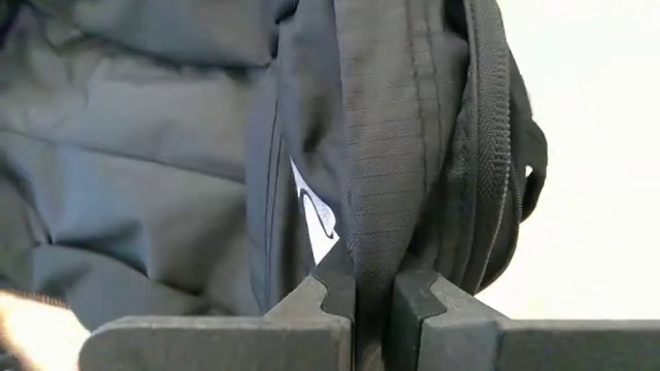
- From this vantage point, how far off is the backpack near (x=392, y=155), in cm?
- The distance from the camera to the backpack near (x=392, y=155) is 8.4 centimeters.
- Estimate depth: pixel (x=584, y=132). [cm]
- Pixel (x=584, y=132) sits 30.9 centimeters from the camera.
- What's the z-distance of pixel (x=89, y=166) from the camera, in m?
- The z-distance from the camera to pixel (x=89, y=166) is 0.271 meters.
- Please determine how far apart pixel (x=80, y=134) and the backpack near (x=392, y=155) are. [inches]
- A string stretched from pixel (x=80, y=134) to the backpack near (x=392, y=155) would measure 11.5 inches.
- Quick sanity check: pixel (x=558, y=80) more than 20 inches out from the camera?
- No
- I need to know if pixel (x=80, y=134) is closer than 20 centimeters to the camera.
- No
